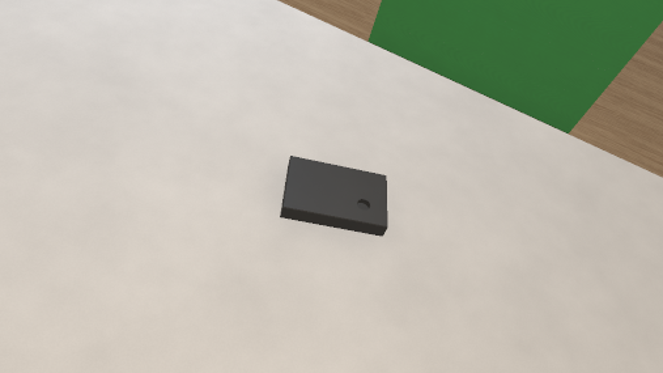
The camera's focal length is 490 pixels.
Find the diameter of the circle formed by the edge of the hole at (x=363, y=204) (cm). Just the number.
0.9
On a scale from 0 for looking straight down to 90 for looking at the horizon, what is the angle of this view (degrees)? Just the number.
43
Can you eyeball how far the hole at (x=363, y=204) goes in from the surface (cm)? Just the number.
0.4
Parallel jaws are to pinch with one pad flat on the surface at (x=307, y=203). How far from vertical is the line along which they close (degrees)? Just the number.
1
